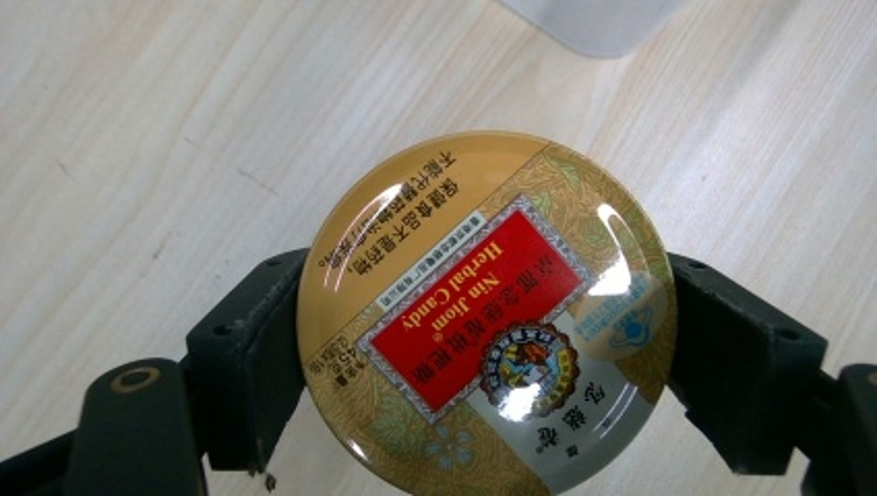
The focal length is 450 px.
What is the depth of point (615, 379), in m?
0.08
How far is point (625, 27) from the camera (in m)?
0.20
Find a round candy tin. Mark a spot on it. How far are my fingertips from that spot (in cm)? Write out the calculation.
Where the fingertips would meet: pixel (479, 273), depth: about 11.2 cm
Round candy tin: pixel (489, 296), depth: about 7.6 cm
Forward = object depth - fingertip depth = 7.6 - 11.2 = -3.6 cm
Right of the fingertips: about -0.2 cm
Down from the fingertips: about 0.2 cm
Total distance = sqrt(forward^2 + right^2 + down^2) = sqrt((-3.6)^2 + (-0.2)^2 + 0.2^2) = 3.6 cm
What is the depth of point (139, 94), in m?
0.19
